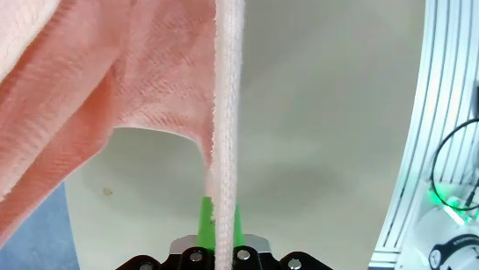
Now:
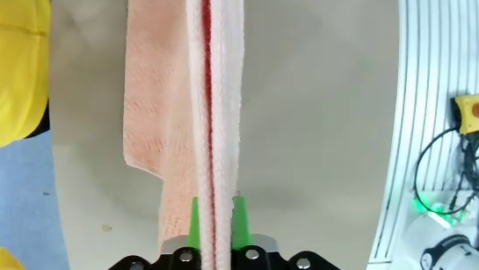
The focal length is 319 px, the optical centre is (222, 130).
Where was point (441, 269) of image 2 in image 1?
[449, 269]
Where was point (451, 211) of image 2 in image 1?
[467, 207]
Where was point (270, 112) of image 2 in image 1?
[279, 83]
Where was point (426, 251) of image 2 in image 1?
[436, 248]
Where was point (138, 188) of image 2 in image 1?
[139, 154]
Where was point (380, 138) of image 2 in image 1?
[396, 121]
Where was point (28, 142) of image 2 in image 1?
hidden
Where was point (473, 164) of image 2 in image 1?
out of view
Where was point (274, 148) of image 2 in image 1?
[281, 122]
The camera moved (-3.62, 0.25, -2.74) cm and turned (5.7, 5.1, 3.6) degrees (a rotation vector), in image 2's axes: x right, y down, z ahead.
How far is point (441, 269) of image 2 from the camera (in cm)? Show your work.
Same point in image 1: (449, 269)
Lens distortion: too large to triangulate
Depth by eye ≈ 48.6 cm
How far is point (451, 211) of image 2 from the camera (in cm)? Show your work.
Same point in image 1: (467, 207)
Lens distortion: too large to triangulate
Depth by eye ≈ 59.0 cm
